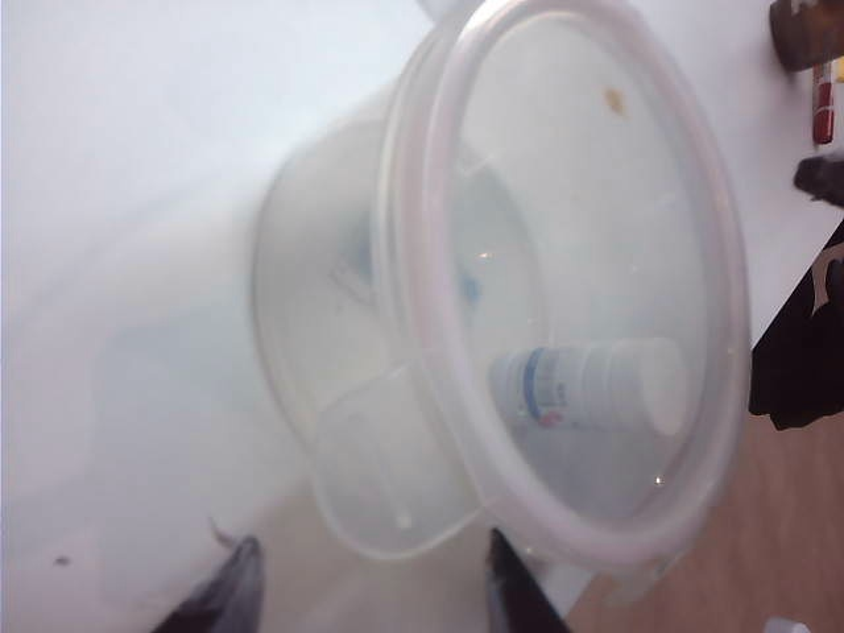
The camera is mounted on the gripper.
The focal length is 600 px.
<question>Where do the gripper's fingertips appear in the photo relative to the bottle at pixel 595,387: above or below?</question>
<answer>below</answer>
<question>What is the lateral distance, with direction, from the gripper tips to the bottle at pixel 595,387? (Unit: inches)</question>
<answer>2.4 inches right</answer>
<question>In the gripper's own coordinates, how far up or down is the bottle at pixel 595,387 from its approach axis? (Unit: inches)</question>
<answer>1.5 inches down</answer>
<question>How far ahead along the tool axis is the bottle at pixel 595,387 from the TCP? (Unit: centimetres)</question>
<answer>9.9 centimetres</answer>
